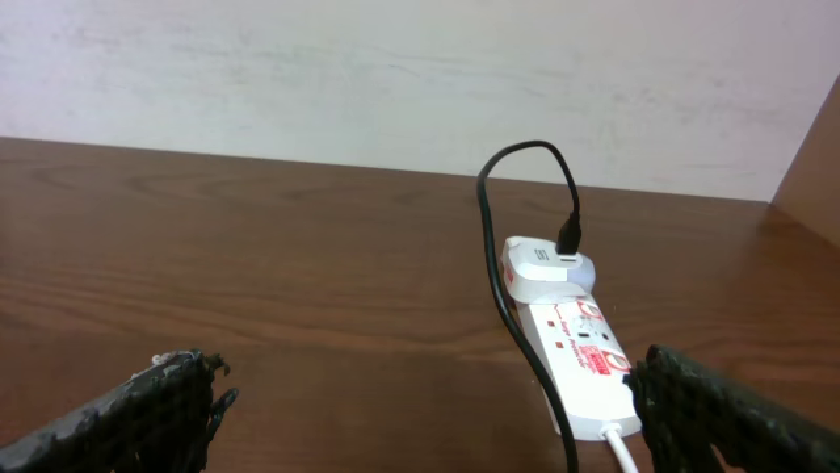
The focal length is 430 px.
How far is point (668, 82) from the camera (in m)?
0.562
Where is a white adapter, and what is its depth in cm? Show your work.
Pixel: (549, 277)
Edge pixels: (536, 239), (607, 430)
Size in pixels = sqrt((607 - 536)^2 + (430 - 239)^2) = 204 px
Physical size ≈ 15.3 cm
Depth = focal length * physical size / size in pixels = 430 * 15.3 / 204 = 32.2 cm
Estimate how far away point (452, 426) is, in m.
0.271
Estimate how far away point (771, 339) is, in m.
0.385
